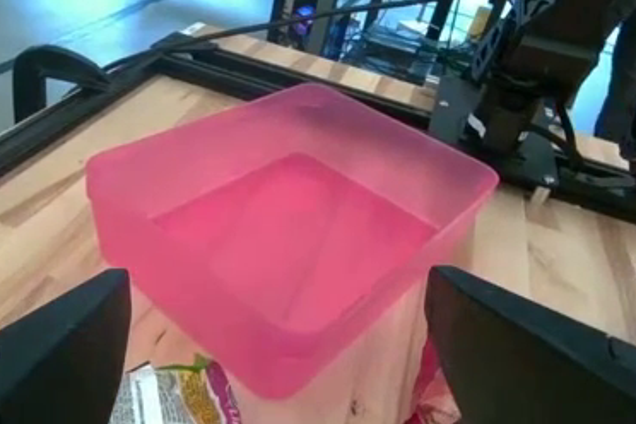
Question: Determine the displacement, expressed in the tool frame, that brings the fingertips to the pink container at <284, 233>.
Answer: 2.5 cm to the right, 11.7 cm down, 29.6 cm forward

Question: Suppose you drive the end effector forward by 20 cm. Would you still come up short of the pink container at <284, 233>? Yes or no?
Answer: yes

